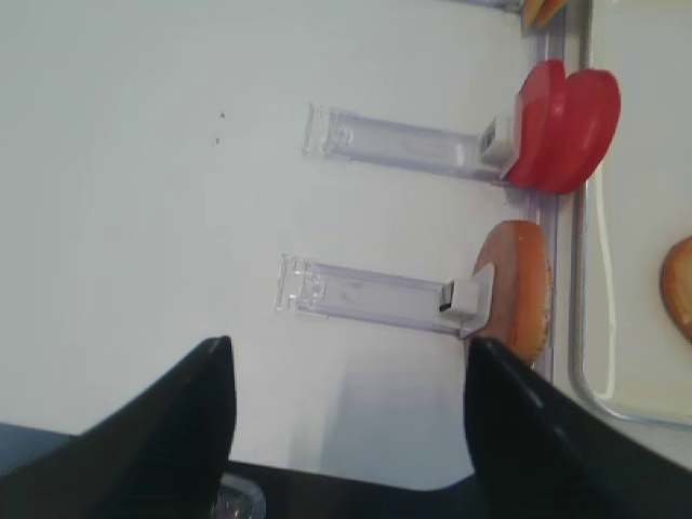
Find the distance between pixel column 535, row 253 and the camera. Use inches. Use a full sentence. Answer: The camera's distance to pixel column 535, row 253 comes out to 10.9in.
What distance is pixel column 8, row 369 from the camera at? Use inches. Use a full sentence. Answer: Pixel column 8, row 369 sits 13.1in from the camera.
Pixel column 316, row 426: less than 19in from camera? Answer: yep
How far is it from pixel column 217, row 16 over to pixel column 160, row 309? Use inches. Use a full sentence. Answer: Going straight from pixel column 217, row 16 to pixel column 160, row 309 covers 9.1in.
From the camera, how far is pixel column 364, row 207? Use inches. Use a full sentence. Answer: Pixel column 364, row 207 has a depth from the camera of 15.0in.
Relative to the camera, is pixel column 160, row 309 farther off than pixel column 507, row 61? Answer: nope
Where along the depth axis is pixel column 217, row 16, counting from the camera? Use inches. Use a full sentence. Answer: Measured from the camera, pixel column 217, row 16 is 16.4in away.
